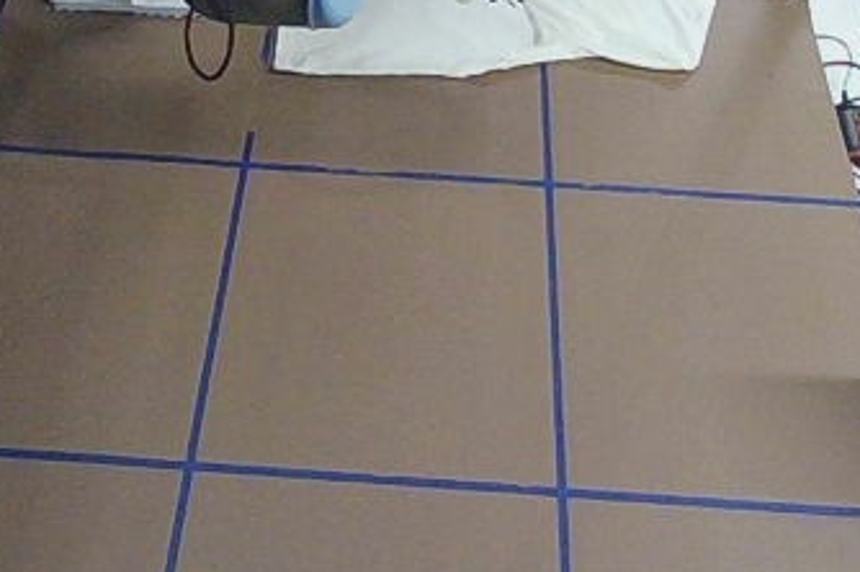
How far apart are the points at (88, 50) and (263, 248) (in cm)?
43.3
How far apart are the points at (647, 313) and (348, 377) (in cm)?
36.2
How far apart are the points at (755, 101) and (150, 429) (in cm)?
91.2
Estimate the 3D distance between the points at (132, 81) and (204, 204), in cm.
24.5
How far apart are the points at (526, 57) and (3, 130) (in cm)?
72.8
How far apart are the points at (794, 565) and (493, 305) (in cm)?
41.1
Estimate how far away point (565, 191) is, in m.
1.232
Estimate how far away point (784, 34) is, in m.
1.396
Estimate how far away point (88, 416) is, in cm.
105.6
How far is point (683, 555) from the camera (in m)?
0.970
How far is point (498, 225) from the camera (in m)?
1.198
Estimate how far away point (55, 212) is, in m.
1.213
